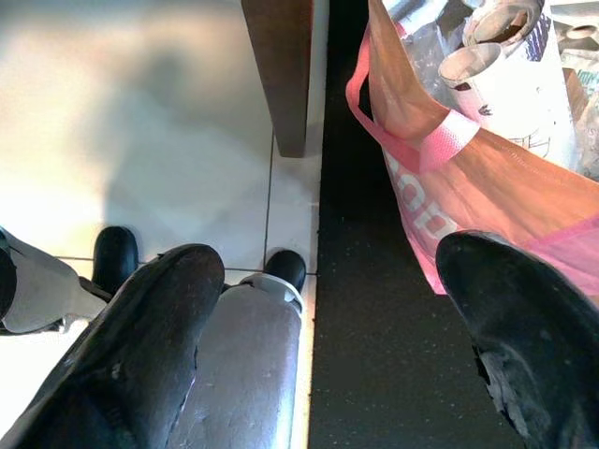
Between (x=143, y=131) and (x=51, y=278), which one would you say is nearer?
(x=51, y=278)

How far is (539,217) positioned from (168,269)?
253 millimetres

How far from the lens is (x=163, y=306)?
2.83 inches

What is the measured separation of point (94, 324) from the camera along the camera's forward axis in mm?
67

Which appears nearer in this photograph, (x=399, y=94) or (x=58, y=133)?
(x=399, y=94)

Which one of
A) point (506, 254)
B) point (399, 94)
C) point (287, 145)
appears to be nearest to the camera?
point (506, 254)

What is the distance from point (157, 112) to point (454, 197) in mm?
519

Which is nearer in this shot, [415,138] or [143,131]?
[415,138]

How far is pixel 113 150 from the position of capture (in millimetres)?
631

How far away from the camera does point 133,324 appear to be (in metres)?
0.065

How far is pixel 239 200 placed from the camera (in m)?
0.617

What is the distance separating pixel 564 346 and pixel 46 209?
2.380 ft

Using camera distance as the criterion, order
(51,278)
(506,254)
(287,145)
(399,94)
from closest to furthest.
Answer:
(506,254) → (399,94) → (51,278) → (287,145)

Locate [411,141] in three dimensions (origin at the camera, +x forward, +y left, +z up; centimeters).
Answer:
(28.5, -8.5, 5.9)

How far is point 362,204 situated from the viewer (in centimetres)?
62.7

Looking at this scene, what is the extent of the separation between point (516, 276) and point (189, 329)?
6.8 cm

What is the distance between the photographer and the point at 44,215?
2.033 ft

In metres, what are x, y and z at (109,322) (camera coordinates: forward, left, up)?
(0.065, 0.032, -0.018)

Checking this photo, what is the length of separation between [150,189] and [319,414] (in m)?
0.455

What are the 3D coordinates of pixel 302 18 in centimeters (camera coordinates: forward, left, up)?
(21.9, -0.2, 11.7)

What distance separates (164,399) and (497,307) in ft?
0.223

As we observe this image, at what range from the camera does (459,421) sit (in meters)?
0.582

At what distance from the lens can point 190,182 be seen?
62.5 centimetres
